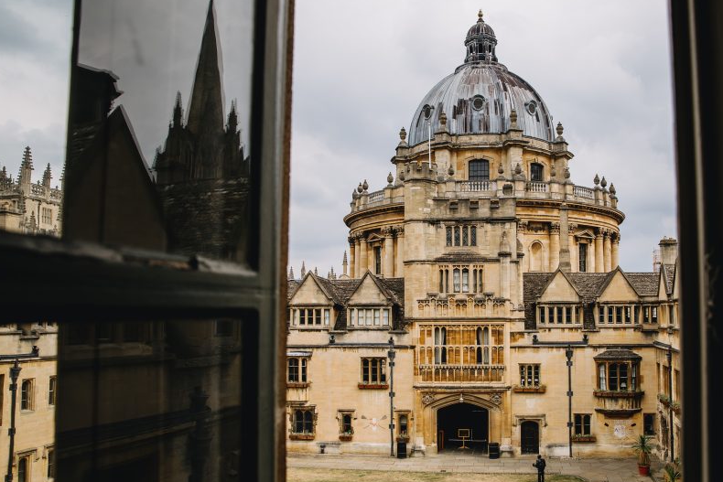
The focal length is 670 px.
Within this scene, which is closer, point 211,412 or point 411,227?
point 211,412

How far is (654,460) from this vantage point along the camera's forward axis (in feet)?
82.0

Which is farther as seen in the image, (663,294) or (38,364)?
(663,294)

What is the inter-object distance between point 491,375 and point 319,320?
7.35m

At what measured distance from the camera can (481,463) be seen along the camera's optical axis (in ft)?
82.6

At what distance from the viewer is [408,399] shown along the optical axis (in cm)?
2679

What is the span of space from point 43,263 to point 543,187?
119ft

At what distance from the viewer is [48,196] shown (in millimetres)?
1511

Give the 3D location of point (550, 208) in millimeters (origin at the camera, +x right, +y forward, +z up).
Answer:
(9925, 35062, 1731)

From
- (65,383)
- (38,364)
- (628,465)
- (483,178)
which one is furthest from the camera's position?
(483,178)

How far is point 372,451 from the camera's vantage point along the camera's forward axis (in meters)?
27.0

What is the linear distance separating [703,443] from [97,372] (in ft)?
4.34

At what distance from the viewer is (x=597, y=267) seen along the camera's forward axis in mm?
36139

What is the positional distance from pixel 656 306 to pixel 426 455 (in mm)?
11038

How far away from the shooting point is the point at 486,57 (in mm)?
44448

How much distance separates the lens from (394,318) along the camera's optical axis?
92.4 ft

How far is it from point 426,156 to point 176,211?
125ft

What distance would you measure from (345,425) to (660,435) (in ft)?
39.5

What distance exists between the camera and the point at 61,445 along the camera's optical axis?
1.49 metres

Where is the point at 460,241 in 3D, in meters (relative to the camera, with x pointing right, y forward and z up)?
(4.04, 27.24, 0.00)

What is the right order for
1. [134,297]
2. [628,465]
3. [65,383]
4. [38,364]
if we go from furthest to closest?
[628,465] → [38,364] → [65,383] → [134,297]

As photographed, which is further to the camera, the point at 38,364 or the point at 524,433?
the point at 524,433

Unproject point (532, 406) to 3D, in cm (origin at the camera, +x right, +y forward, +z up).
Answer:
(673, 2634, -653)
